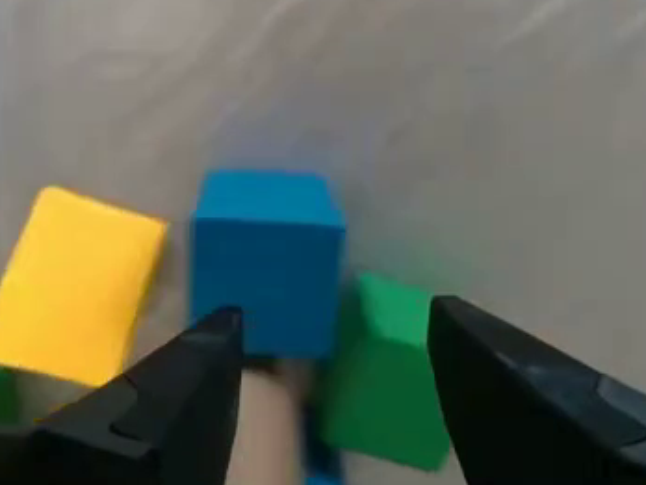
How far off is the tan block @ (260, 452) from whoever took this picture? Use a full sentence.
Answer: The z-distance from the camera to the tan block @ (260, 452) is 11.3 cm.
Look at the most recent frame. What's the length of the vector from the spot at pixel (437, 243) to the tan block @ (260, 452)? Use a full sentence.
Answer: From the spot at pixel (437, 243) to the tan block @ (260, 452) it is 7.0 cm.
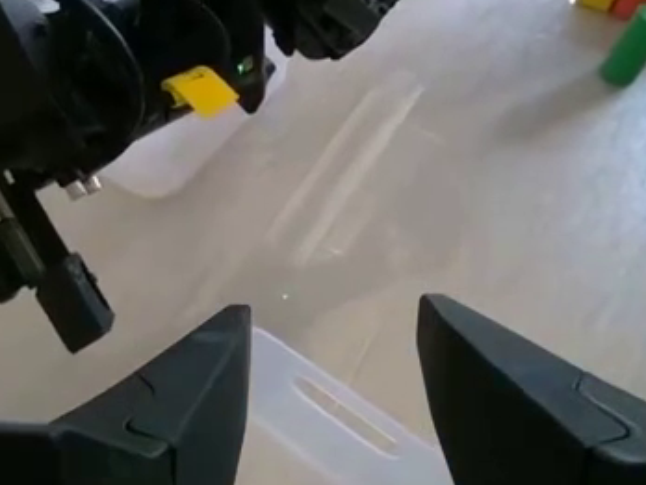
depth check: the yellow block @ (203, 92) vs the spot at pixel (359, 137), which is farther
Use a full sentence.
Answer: Of the yellow block @ (203, 92) and the spot at pixel (359, 137), the one farther from the camera is the spot at pixel (359, 137).
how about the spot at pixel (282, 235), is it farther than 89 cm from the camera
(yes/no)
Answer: No
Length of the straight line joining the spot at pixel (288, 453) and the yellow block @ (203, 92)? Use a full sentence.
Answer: The distance separating the spot at pixel (288, 453) and the yellow block @ (203, 92) is roughly 19.7 cm.
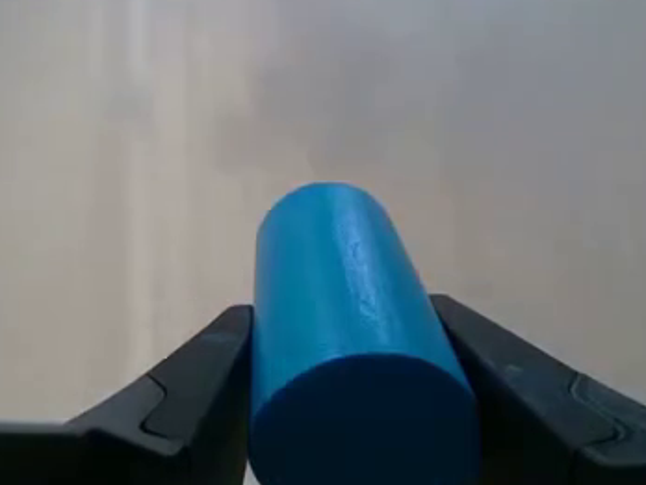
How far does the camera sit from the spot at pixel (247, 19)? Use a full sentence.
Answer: The camera sees the spot at pixel (247, 19) at a depth of 27.7 cm.
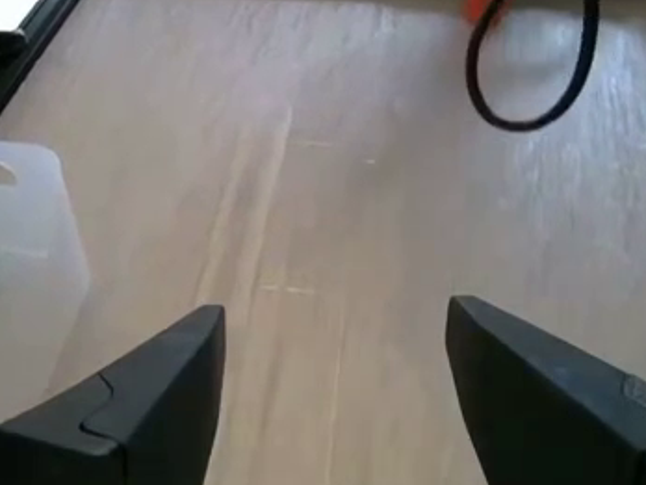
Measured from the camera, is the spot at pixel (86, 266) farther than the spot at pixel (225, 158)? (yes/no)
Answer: No
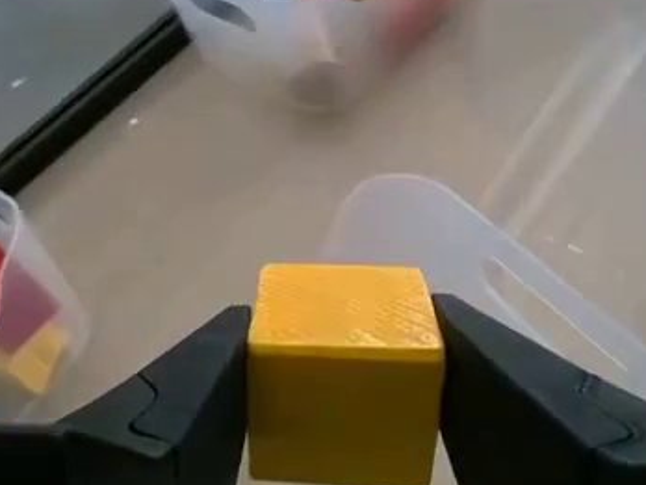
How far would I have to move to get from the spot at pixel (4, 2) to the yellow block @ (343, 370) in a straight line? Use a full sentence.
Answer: The spot at pixel (4, 2) and the yellow block @ (343, 370) are 264.4 cm apart.
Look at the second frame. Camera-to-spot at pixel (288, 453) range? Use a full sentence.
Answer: The scene depth at the spot at pixel (288, 453) is 32.4 cm.
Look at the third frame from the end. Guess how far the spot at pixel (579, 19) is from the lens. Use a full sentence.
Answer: Relative to the camera, the spot at pixel (579, 19) sits at a depth of 28.2 cm.
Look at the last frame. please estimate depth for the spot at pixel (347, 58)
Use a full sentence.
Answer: The spot at pixel (347, 58) is at a depth of 32.3 cm.
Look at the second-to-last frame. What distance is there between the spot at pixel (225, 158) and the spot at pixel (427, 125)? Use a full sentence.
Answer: Between the spot at pixel (225, 158) and the spot at pixel (427, 125), the distance is 13.7 cm.
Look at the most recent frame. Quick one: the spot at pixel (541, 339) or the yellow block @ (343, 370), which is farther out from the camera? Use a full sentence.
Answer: Out of the yellow block @ (343, 370) and the spot at pixel (541, 339), the one further from the camera is the spot at pixel (541, 339).
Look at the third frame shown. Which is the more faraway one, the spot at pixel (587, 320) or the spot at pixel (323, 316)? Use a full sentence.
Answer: Of the pair the spot at pixel (587, 320) and the spot at pixel (323, 316), the one farther out is the spot at pixel (587, 320).
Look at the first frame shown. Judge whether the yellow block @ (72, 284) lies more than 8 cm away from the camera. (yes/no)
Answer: Yes
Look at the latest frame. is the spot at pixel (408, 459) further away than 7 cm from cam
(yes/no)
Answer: Yes
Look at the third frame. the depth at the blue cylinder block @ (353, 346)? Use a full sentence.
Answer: The camera sees the blue cylinder block @ (353, 346) at a depth of 7.4 cm.
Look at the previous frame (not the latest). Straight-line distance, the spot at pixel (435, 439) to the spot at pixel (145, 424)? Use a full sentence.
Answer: Measured point to point, the spot at pixel (435, 439) and the spot at pixel (145, 424) are 24.4 cm apart.
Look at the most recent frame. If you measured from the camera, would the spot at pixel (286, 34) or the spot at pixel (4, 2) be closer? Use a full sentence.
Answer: Of the spot at pixel (286, 34) and the spot at pixel (4, 2), the shallower in depth is the spot at pixel (286, 34).
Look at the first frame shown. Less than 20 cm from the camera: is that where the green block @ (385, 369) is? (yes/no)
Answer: Yes
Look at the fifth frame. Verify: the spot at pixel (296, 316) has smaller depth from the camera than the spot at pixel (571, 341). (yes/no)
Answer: Yes
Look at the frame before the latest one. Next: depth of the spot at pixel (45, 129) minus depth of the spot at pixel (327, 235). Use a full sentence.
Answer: The front-to-back separation from the spot at pixel (327, 235) back to the spot at pixel (45, 129) is 5.3 cm.
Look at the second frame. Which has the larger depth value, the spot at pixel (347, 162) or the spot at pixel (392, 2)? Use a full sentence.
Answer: Ranking the spot at pixel (347, 162) and the spot at pixel (392, 2) by depth, the farther comes out as the spot at pixel (347, 162).
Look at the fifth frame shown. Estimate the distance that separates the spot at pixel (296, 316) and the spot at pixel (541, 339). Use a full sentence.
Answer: The 3D distance between the spot at pixel (296, 316) and the spot at pixel (541, 339) comes to 18.5 cm.
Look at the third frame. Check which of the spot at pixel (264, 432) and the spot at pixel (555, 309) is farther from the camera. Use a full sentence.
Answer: Comparing the spot at pixel (555, 309) and the spot at pixel (264, 432), the more distant object is the spot at pixel (555, 309).
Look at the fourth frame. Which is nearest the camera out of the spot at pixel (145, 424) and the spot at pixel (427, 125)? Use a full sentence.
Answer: Weighing the spot at pixel (145, 424) against the spot at pixel (427, 125) for camera distance, the nearer is the spot at pixel (145, 424).
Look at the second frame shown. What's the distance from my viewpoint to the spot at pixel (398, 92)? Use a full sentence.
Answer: The estimated depth of the spot at pixel (398, 92) from the camera is 50.2 cm.
